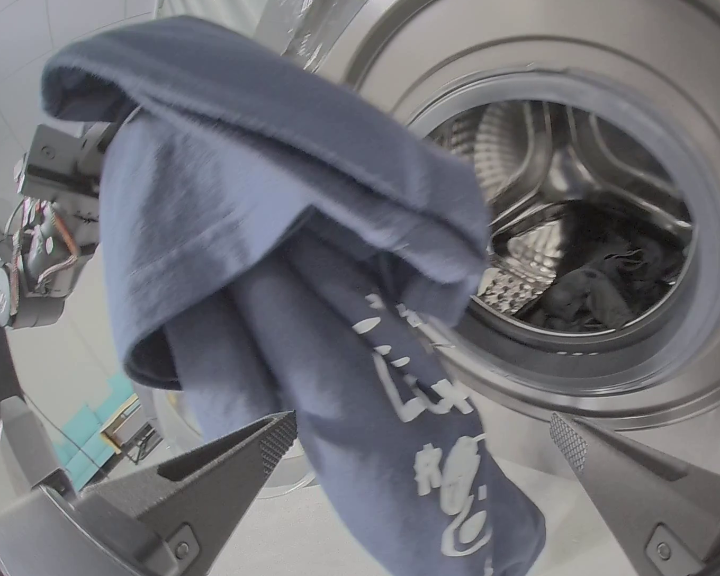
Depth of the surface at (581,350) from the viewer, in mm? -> around 261 mm
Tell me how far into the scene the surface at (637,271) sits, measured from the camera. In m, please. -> around 0.249 m
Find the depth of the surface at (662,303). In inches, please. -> around 6.7 in
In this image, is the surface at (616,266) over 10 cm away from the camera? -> yes
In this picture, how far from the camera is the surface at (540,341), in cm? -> around 30.7 cm
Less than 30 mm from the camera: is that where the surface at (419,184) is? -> no
